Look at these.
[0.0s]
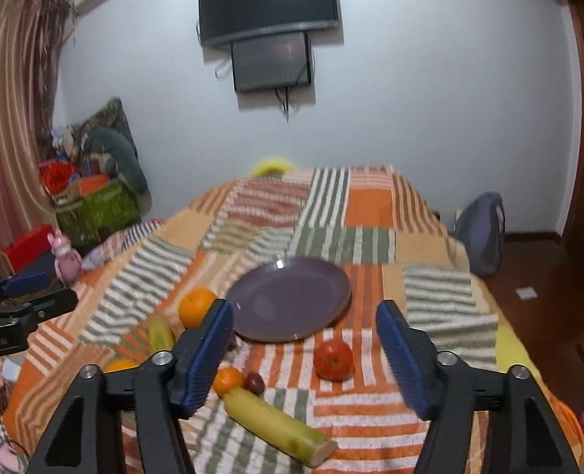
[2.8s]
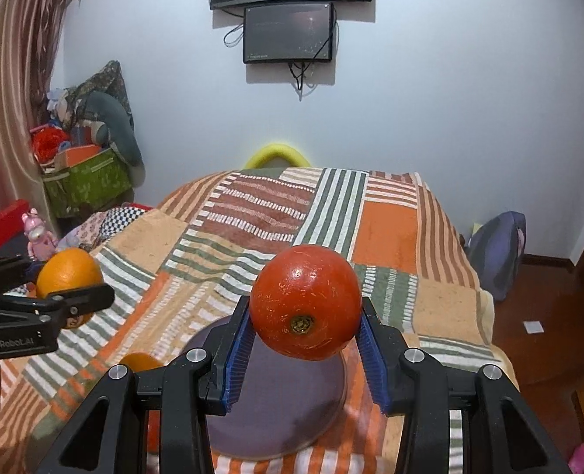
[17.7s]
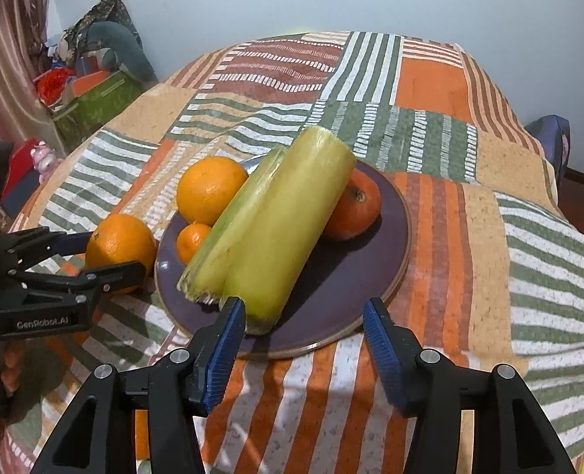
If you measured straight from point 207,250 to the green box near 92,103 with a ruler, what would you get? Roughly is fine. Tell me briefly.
Close to 56 inches.

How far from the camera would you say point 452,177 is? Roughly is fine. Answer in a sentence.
The depth is 10 inches.

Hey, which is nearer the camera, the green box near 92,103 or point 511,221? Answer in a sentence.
It's point 511,221.

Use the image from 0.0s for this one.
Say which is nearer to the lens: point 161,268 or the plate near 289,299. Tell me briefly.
The plate near 289,299, by the look of it.

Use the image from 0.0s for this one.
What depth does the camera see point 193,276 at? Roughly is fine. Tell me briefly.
20 inches.

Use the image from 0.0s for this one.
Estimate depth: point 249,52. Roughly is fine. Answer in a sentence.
That's 44 inches.

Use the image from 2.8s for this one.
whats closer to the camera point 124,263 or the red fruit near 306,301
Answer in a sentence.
Pretty sure it's the red fruit near 306,301.

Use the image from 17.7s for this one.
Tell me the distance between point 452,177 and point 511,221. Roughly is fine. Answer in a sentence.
That's roughly 4 inches.

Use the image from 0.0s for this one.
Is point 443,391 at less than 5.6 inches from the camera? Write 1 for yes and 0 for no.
1

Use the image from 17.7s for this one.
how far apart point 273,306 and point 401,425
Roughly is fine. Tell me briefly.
4 inches

